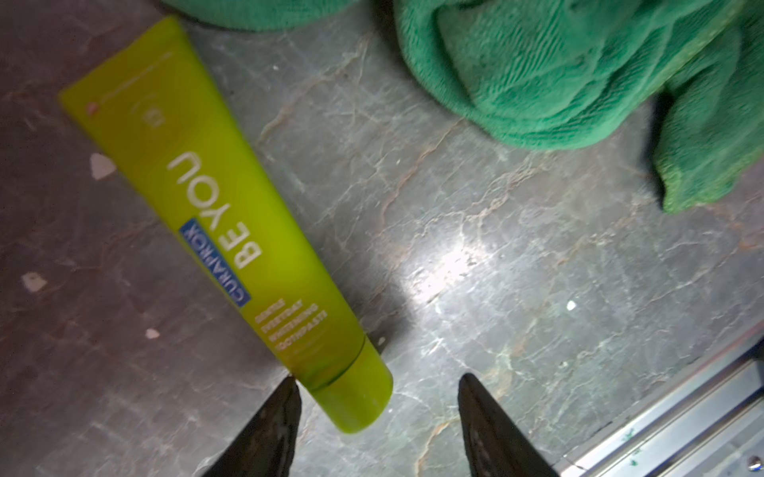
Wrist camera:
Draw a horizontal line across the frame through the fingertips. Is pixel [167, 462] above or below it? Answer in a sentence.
Pixel [167, 462] appears below the fingertips in the frame.
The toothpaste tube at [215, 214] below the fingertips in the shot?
No.
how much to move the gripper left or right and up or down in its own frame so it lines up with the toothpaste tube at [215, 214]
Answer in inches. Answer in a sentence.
Move the gripper 2.2 inches to the left and 2.1 inches up.
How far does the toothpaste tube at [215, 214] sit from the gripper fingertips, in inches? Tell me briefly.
Around 3.2 inches, I'd say.
